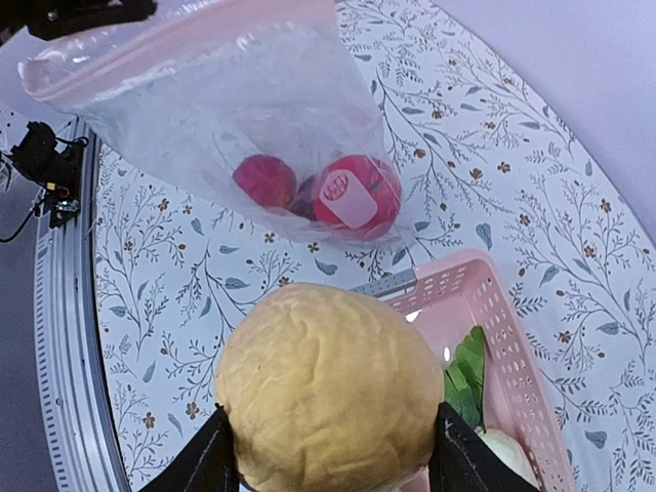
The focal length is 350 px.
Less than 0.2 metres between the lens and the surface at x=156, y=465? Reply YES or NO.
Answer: NO
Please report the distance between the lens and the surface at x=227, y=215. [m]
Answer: Roughly 0.424 metres.
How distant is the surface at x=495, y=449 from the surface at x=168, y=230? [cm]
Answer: Looks like 44.6 centimetres.
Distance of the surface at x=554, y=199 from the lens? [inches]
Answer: It's roughly 14.1 inches from the lens.
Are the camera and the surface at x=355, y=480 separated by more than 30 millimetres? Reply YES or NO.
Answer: YES
